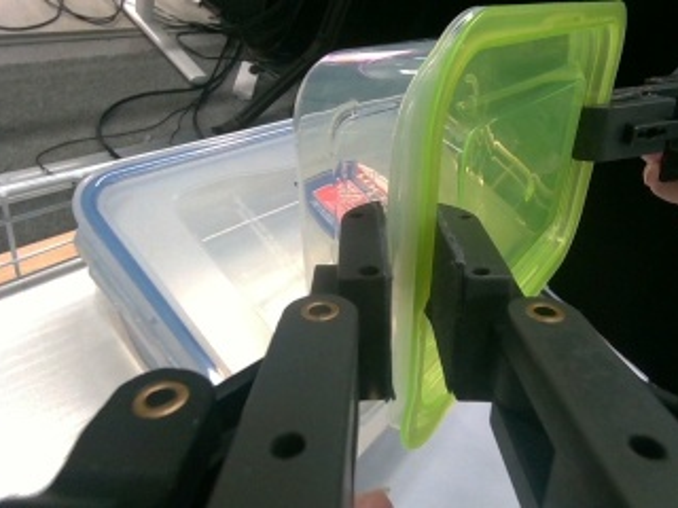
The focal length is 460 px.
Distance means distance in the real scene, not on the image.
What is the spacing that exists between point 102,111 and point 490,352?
4.998ft

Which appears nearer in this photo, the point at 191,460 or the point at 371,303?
the point at 191,460

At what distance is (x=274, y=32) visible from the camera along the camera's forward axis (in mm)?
1483

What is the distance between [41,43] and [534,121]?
169.2 centimetres

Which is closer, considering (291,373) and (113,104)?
(291,373)

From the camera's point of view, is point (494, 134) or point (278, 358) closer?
point (278, 358)

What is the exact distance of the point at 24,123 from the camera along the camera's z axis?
1243 mm

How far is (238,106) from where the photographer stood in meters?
1.553

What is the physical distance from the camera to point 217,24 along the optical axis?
169.4 centimetres

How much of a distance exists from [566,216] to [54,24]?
1.791 m

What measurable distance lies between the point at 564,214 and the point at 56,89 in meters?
1.516

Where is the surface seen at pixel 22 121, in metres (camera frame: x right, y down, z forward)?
(-0.814, -0.342, 1.248)

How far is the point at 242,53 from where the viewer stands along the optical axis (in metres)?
1.600

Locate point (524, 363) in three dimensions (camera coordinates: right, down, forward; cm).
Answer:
(2.8, 1.7, 6.7)

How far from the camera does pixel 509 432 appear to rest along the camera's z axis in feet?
0.246

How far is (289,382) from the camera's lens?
0.061 m

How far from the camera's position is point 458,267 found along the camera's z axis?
0.086 meters
